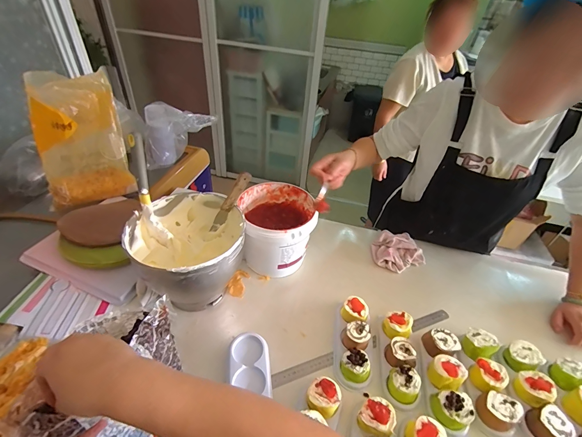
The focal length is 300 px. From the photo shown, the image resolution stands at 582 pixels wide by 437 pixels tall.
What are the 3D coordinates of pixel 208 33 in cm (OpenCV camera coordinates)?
(-63.0, -141.5, 226.6)

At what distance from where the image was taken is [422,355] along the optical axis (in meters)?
0.668

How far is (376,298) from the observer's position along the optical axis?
2.605 feet

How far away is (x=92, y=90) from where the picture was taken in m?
0.853

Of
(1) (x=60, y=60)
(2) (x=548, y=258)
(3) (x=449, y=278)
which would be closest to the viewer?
(3) (x=449, y=278)

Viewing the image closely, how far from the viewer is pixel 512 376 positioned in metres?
0.637

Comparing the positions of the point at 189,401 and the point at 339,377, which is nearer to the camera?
the point at 189,401

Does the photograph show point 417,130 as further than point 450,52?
No

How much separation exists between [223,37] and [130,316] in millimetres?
2517

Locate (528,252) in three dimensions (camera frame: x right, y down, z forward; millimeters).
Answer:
(1773, 255, 2206)

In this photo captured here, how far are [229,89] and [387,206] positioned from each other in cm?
200.0

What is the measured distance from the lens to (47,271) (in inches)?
29.44

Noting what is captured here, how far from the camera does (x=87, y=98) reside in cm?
85.2

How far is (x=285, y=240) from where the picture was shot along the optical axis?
2.306 feet

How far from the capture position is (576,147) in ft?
2.243

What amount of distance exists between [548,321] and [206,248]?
903mm

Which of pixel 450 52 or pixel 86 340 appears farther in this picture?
pixel 450 52

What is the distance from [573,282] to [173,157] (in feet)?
4.578

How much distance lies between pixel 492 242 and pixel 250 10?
2.208 meters

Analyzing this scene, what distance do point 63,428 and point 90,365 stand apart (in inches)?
4.38

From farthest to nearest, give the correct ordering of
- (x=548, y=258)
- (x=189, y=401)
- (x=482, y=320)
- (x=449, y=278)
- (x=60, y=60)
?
(x=548, y=258), (x=60, y=60), (x=449, y=278), (x=482, y=320), (x=189, y=401)

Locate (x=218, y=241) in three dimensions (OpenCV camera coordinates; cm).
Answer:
(-18.0, 5.8, 73.7)

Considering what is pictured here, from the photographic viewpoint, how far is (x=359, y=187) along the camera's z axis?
2.644m
